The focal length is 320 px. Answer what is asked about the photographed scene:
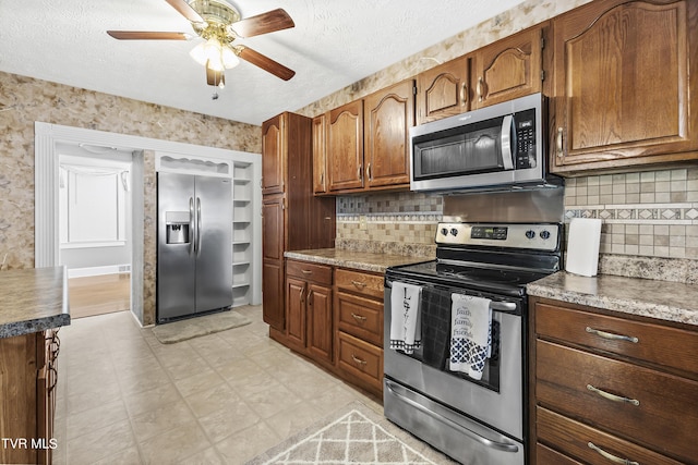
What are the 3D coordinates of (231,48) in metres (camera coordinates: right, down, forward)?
(-0.80, -1.27, 2.22)

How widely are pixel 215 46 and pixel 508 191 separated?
82.8 inches

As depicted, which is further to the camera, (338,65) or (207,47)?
(338,65)

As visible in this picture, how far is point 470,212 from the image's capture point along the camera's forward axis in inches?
89.1

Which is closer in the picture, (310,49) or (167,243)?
(310,49)

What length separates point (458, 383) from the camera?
1628 millimetres

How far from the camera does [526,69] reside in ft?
5.73

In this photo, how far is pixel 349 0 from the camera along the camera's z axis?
2055 mm

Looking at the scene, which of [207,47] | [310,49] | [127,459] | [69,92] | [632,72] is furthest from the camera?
[69,92]

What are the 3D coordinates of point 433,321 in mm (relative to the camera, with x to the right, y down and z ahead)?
(444, 470, 1698)

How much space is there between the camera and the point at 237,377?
100 inches

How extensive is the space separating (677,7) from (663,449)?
1693 millimetres

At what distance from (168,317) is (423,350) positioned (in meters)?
3.35

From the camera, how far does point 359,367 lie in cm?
228

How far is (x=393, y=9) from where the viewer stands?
2.14 meters

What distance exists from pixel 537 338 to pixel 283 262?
2242 mm

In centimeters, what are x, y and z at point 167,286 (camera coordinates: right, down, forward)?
(-216, 65, 385)

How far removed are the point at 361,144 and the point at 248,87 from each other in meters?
1.54

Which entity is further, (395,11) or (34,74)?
(34,74)

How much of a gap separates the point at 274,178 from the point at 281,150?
0.95ft

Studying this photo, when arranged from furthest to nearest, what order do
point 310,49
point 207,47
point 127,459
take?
point 310,49
point 207,47
point 127,459

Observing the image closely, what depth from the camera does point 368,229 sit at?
310cm

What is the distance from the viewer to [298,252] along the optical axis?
3.00m
